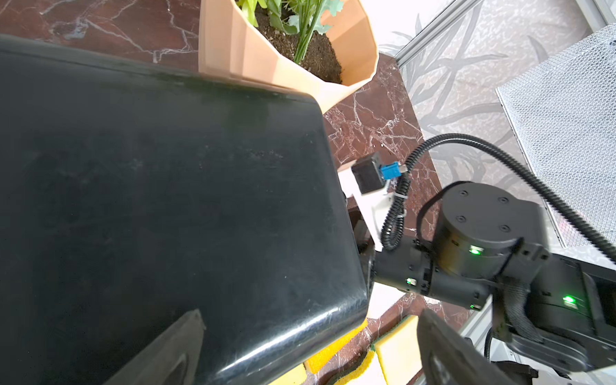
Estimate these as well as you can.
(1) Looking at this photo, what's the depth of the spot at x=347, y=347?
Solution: 36.3 centimeters.
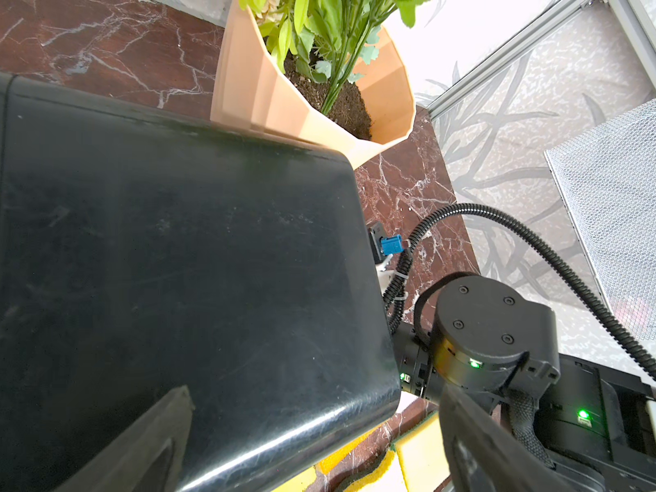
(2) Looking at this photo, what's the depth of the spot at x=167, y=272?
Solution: 11.3 centimeters.
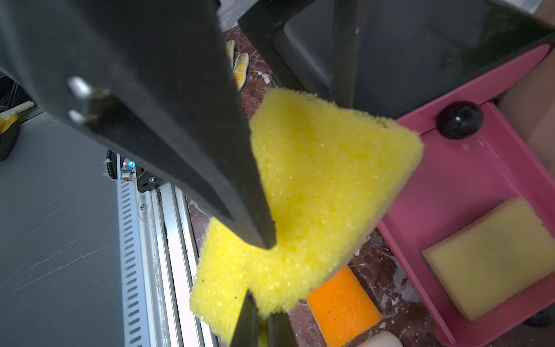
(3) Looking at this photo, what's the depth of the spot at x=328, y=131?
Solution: 8.4 centimeters.
